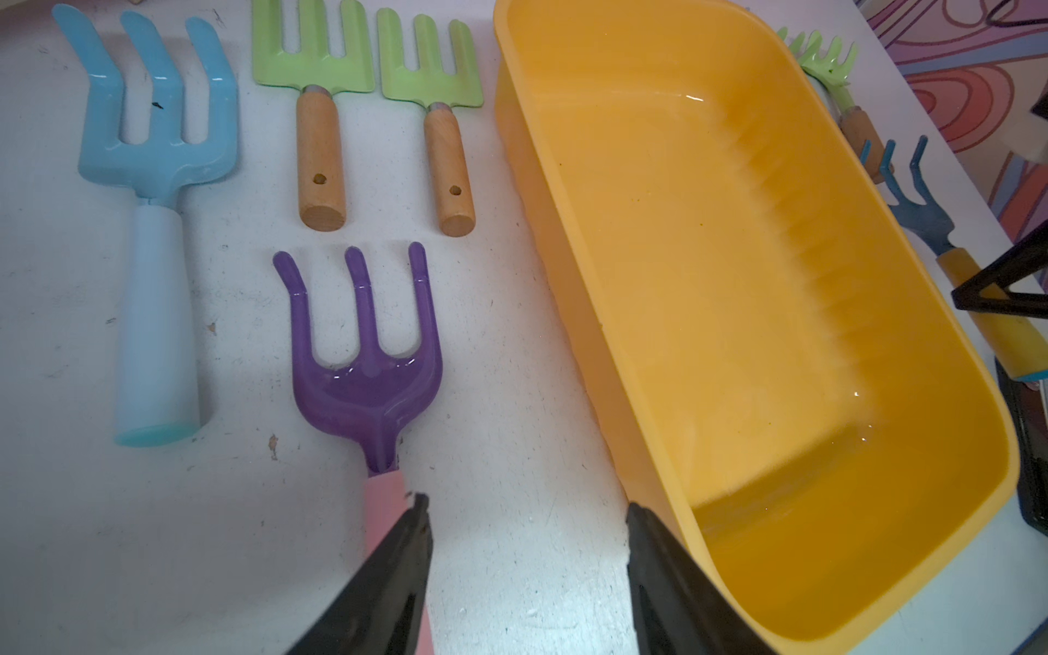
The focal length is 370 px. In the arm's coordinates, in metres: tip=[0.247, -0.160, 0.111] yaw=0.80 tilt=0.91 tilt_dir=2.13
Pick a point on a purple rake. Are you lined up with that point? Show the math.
Purple rake: at (365, 369)
Where the gripper would land if lowered vertically: (467, 511)
Error right in the picture: about -0.056 m
Error up in the picture: about 0.062 m
Picture right, in the arm's axes = (cos(yaw), sin(yaw)) = (cos(0.80), sin(0.80)) = (0.697, 0.717)
Picture up, in the arm's axes = (-sin(yaw), cos(yaw)) = (-0.717, 0.697)
Move = error right * picture right + error up * picture up = -0.056 * (0.697, 0.717) + 0.062 * (-0.717, 0.697) = (-0.083, 0.003) m
New position = tip + move = (0.247, -0.160) + (-0.083, 0.003) = (0.164, -0.157) m
Distance to move = sqrt((-0.083)^2 + 0.003^2) = 0.083 m
Lined up (within 0.02 m)? 0.083 >= 0.02, so no
